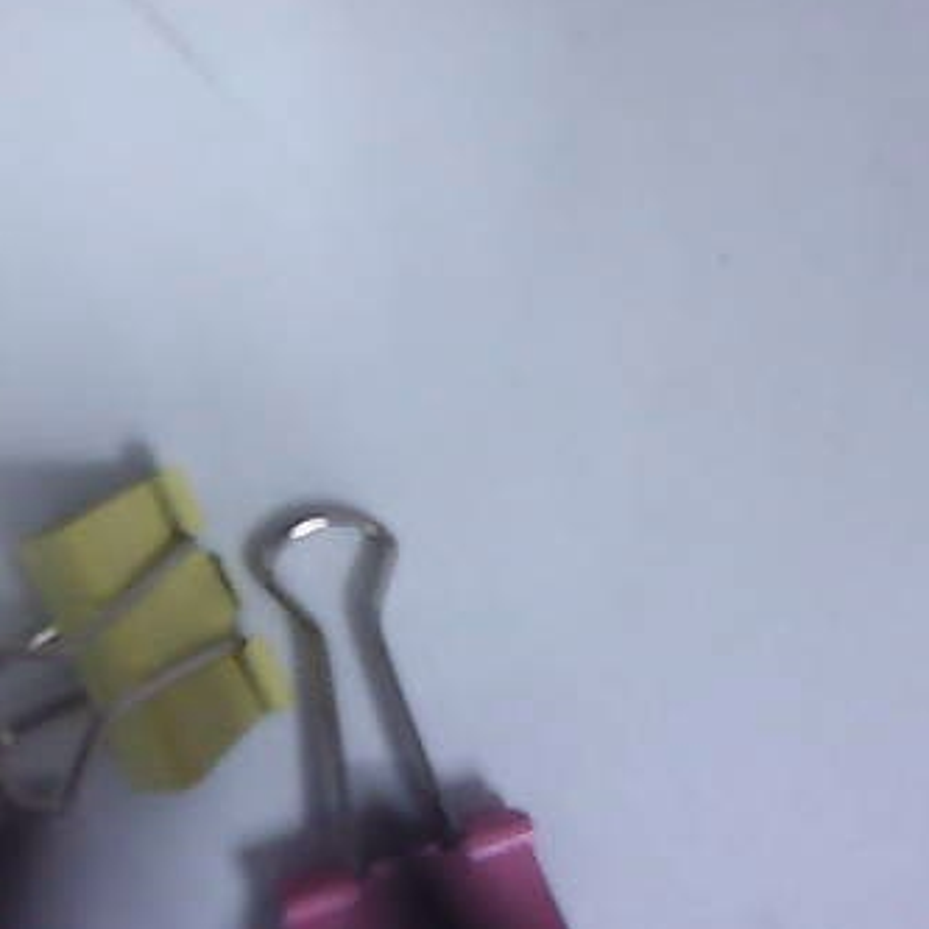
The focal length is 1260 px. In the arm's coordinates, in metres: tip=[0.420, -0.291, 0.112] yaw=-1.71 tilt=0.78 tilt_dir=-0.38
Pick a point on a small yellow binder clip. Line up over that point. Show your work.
Small yellow binder clip: at (146, 606)
Spot straight below the gripper: (178, 776)
Gap right in the image ≈ -0.004 m
Gap up in the image ≈ 0.015 m
Image right, in the arm's axes = (cos(yaw), sin(yaw)) = (cos(-1.71), sin(-1.71)) = (-0.139, -0.990)
Image up, in the arm's axes = (-sin(yaw), cos(yaw)) = (0.990, -0.139)
Move = gap right × image right + gap up × image up = -0.004 × (-0.139, -0.990) + 0.015 × (0.990, -0.139) = (0.015, 0.002) m
Goal = tip + move = (0.420, -0.291) + (0.015, 0.002) = (0.435, -0.289) m
Distance to move = √(0.015² + 0.002²) = 0.015 m
Lined up before moving (within 0.02 m)? 0.015 < 0.02, so yes
